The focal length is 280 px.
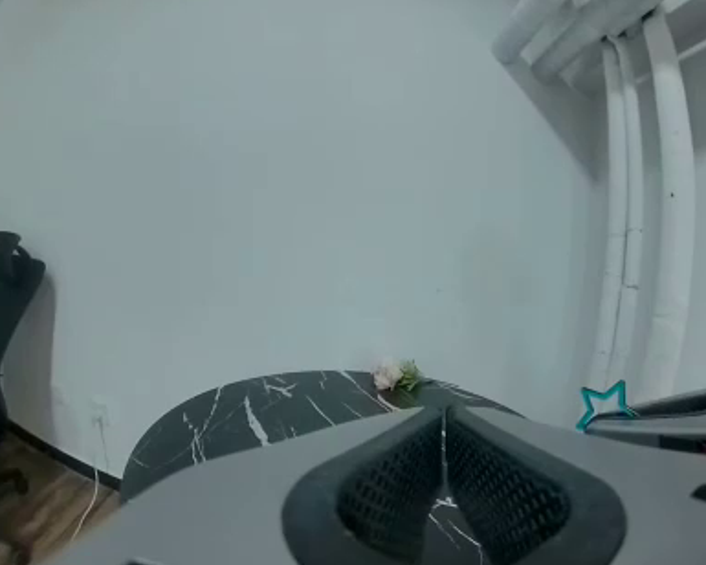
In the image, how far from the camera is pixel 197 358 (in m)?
0.930

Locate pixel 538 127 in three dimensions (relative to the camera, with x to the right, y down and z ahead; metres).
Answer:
(0.739, -0.672, 0.895)

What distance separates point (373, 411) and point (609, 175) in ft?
3.334

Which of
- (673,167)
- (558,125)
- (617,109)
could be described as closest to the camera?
(673,167)

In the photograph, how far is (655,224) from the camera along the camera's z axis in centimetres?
46.9

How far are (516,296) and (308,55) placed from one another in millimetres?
1202

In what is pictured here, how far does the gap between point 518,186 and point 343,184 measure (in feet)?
2.161

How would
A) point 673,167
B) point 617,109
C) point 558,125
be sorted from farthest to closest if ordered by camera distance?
point 558,125
point 617,109
point 673,167

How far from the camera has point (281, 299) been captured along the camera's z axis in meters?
0.920

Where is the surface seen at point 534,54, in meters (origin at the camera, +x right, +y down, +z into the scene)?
(0.745, -1.070, 0.857)

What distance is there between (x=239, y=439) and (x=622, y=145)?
50.29 inches

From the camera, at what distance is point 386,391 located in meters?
0.774

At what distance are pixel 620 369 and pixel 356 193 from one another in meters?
0.984

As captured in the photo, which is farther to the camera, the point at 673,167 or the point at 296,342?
the point at 296,342

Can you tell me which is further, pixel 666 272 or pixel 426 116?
pixel 426 116

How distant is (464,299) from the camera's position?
91.9 cm

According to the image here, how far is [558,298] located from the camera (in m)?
0.922

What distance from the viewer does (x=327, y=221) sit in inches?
35.83

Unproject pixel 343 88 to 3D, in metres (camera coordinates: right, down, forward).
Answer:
(-0.069, -0.681, 0.895)

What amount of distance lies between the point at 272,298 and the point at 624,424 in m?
0.915

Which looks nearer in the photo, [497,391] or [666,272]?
[666,272]

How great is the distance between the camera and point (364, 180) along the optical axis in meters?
0.905

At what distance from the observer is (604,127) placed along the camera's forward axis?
842 millimetres
